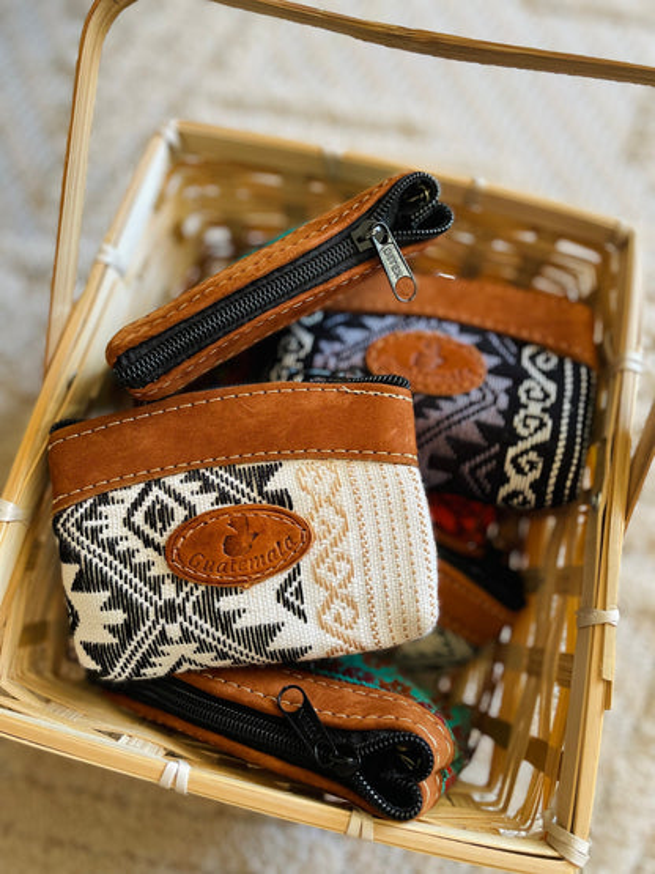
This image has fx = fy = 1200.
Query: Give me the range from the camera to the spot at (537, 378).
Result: Approx. 432 mm.
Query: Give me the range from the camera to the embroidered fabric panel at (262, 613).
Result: Approx. 380 mm.
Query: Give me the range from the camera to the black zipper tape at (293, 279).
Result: Approx. 375 mm.
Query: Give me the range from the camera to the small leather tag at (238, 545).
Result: Approx. 377 mm.
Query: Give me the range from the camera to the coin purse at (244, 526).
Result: Approx. 377 mm.
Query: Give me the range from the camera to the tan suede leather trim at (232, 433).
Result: Approx. 381 mm.
